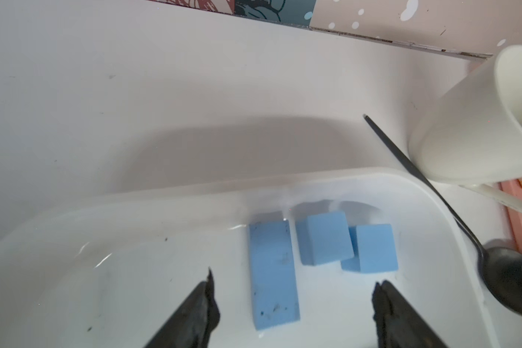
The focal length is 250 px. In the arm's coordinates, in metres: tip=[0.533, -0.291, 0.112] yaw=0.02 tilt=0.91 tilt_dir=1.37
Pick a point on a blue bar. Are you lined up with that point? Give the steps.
Blue bar: at (273, 276)
Going straight down, the gripper lands at: (261, 281)
Error right in the image ≈ 0.008 m
Error up in the image ≈ 0.003 m
Image right, in the arm's axes = (cos(yaw), sin(yaw)) = (cos(0.02), sin(0.02)) = (1.000, 0.020)
Image up, in the arm's axes = (-sin(yaw), cos(yaw)) = (-0.020, 1.000)
Move = error right × image right + error up × image up = 0.008 × (1.000, 0.020) + 0.003 × (-0.020, 1.000) = (0.008, 0.003) m
New position = tip + move = (0.533, -0.291) + (0.008, 0.003) = (0.541, -0.288) m
Distance to move = √(0.008² + 0.003²) = 0.009 m
Lined up (within 0.02 m)? 0.009 < 0.02, so yes
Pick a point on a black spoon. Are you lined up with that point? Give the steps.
Black spoon: at (519, 284)
Going straight down, the gripper lands at: (261, 281)
Error right in the image ≈ 0.217 m
Error up in the image ≈ -0.006 m
Image right, in the arm's axes = (cos(yaw), sin(yaw)) = (cos(0.02), sin(0.02)) = (1.000, 0.020)
Image up, in the arm's axes = (-sin(yaw), cos(yaw)) = (-0.020, 1.000)
Move = error right × image right + error up × image up = 0.217 × (1.000, 0.020) + (-0.006) × (-0.020, 1.000) = (0.217, -0.002) m
New position = tip + move = (0.533, -0.291) + (0.217, -0.002) = (0.750, -0.293) m
Distance to move = √(0.217² + (-0.002)²) = 0.217 m
Lined up (within 0.02 m)? 0.217 ≥ 0.02, so no
